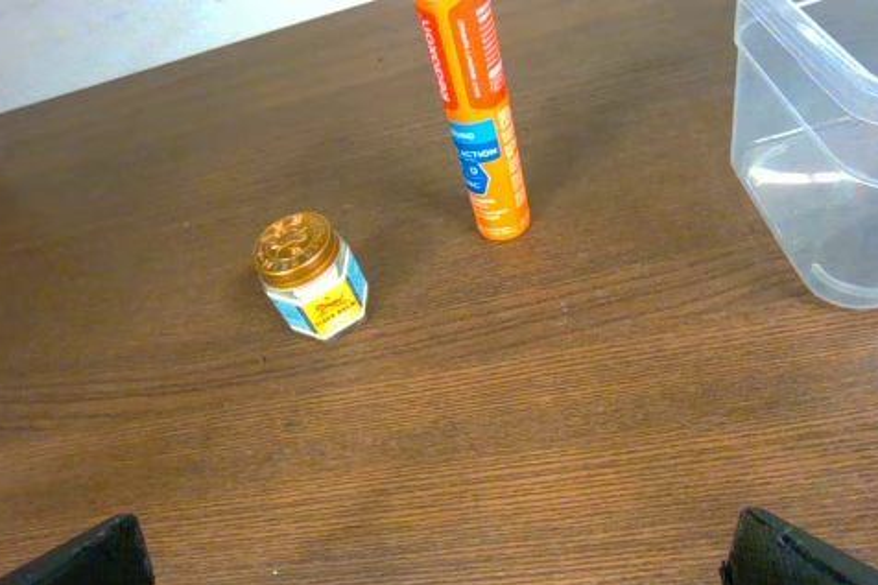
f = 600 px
Query: how far is the small jar near 305,261 off the gripper centerline, left or right in inches?
Result: Left 2.4 in
Query: Is the gripper lined up with the orange tube near 489,165 to within 0.6 in? (yes/no)
Result: No
Query: Could you estimate how far the small jar near 305,261 is from the camera in inches?
Result: Around 10.3 in
Query: What is the projected distance from the fingertips to the orange tube near 489,165 along the approach direction in inches?
Result: Around 8.2 in
